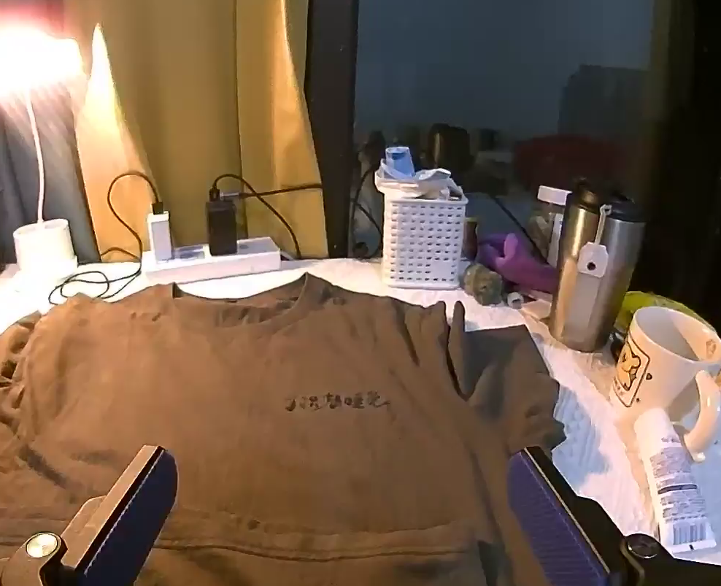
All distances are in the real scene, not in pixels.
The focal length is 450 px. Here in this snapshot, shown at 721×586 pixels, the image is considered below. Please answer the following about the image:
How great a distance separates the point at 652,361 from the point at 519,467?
0.926 feet

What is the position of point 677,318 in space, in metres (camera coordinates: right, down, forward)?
(0.302, 0.017, 0.350)

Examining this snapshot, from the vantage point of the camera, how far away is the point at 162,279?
54.1 centimetres

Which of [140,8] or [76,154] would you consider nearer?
[140,8]

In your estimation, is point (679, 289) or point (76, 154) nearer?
point (76, 154)

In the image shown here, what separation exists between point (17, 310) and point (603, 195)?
0.683 metres

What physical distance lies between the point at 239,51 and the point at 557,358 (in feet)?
1.678

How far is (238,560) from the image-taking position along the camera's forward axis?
0.698ft

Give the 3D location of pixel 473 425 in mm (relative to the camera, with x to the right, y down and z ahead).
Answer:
(85, 97, 318)

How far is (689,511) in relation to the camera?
22.1cm

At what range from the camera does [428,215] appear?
51.7 centimetres

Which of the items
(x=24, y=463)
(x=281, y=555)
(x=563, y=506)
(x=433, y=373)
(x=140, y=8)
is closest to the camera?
(x=563, y=506)

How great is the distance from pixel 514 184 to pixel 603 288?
1.305ft

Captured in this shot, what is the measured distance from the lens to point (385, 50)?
568mm

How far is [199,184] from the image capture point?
57.7 centimetres

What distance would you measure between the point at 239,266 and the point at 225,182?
117 millimetres

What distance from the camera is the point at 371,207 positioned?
0.610 metres

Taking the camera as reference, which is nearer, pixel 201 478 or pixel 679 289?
pixel 201 478

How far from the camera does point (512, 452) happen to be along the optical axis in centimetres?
28.9

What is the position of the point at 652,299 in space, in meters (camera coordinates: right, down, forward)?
(0.349, 0.001, 0.455)

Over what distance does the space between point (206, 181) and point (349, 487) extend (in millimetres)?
462

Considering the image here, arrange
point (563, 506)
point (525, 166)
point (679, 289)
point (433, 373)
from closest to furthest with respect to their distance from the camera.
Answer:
point (563, 506) → point (433, 373) → point (525, 166) → point (679, 289)

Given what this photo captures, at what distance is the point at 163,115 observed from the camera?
516 mm
